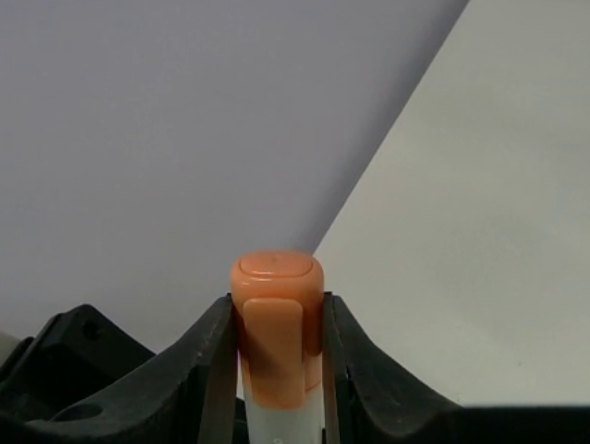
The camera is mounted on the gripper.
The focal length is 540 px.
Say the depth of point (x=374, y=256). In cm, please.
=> That's 54.1 cm.
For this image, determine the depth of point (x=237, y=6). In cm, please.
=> It's about 50.2 cm away.
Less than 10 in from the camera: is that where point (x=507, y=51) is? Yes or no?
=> No.
